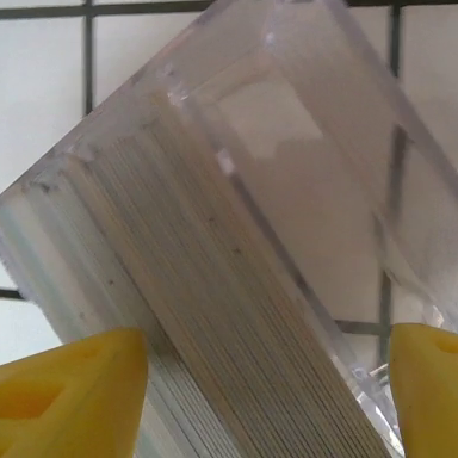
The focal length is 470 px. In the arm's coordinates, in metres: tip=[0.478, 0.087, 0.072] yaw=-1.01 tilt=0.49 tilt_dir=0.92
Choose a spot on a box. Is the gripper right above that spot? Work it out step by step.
Box: pixel (353, 166)
Going straight down, the gripper lands at: (297, 286)
Error right in the picture ~ 0.018 m
Error up in the picture ~ 0.037 m
Picture right, in the arm's axes = (cos(yaw), sin(yaw)) = (cos(-1.01), sin(-1.01)) = (0.532, -0.847)
Picture up, in the arm's axes = (-sin(yaw), cos(yaw)) = (0.847, 0.532)
Move = error right * picture right + error up * picture up = 0.018 * (0.532, -0.847) + 0.037 * (0.847, 0.532) = (0.041, 0.004) m
Target = tip + move = (0.478, 0.087) + (0.041, 0.004) = (0.519, 0.091) m
Length of the move = sqrt(0.041**2 + 0.004**2) = 0.041 m
Lined up (within 0.02 m)? 0.041 >= 0.02, so no
